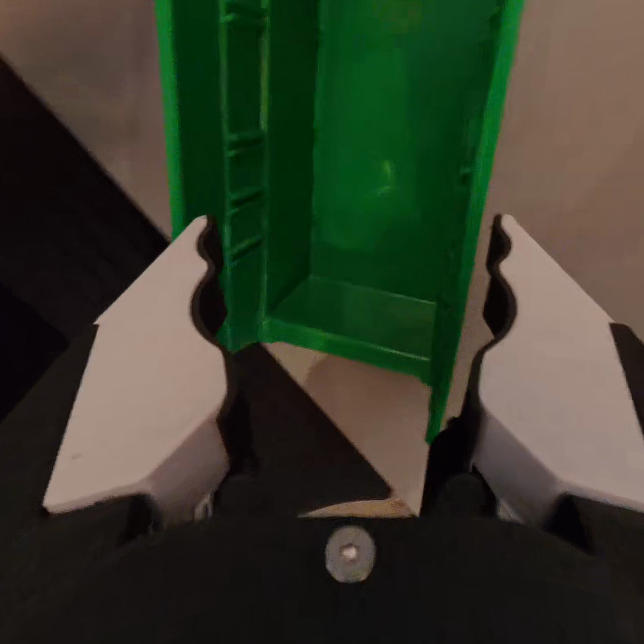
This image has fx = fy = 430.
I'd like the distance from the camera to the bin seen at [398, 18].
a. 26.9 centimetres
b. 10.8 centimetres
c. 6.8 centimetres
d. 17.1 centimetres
d.
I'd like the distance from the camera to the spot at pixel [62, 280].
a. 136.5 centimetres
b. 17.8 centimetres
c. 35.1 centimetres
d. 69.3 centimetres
c.
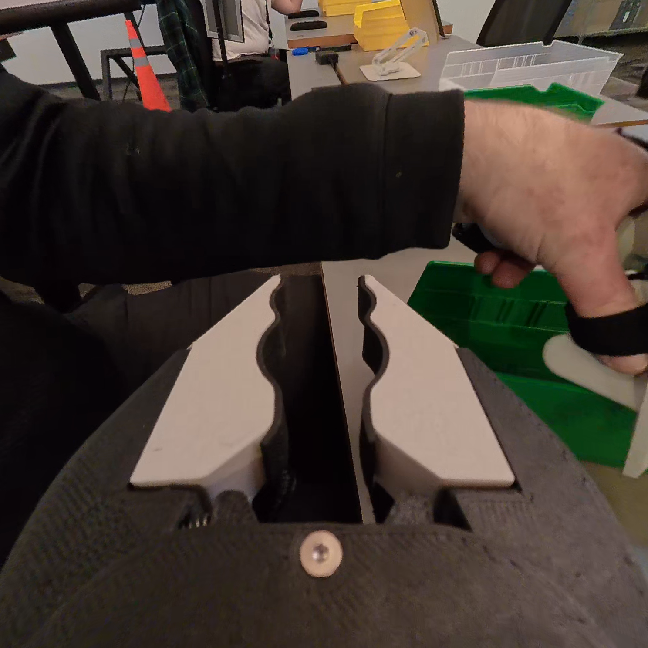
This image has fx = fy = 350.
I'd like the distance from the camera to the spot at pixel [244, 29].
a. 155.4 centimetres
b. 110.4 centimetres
a.
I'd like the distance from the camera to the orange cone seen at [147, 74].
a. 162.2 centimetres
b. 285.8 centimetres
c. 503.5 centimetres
b.
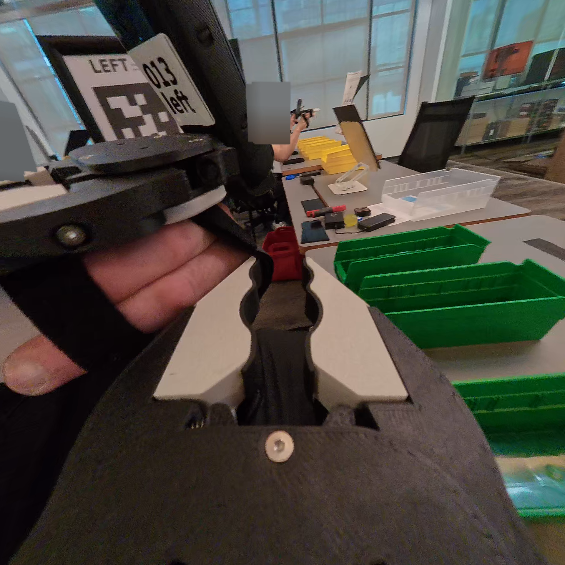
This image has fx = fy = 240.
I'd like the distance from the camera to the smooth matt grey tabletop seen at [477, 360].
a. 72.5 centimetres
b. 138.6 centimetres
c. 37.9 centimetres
c.
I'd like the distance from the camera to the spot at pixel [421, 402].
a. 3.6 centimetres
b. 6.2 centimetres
b.
